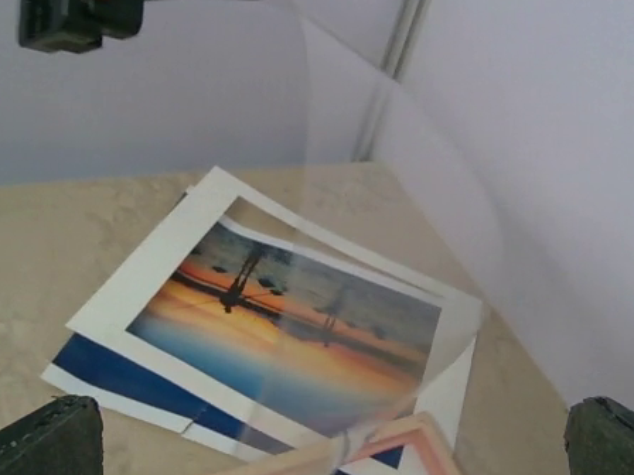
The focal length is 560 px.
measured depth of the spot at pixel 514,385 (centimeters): 64.3
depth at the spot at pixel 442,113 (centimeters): 78.1
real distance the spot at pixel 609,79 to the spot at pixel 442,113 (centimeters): 26.4
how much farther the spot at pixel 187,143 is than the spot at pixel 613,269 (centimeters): 24.6
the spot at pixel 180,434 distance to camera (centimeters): 51.2
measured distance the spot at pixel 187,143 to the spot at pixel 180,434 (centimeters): 44.2
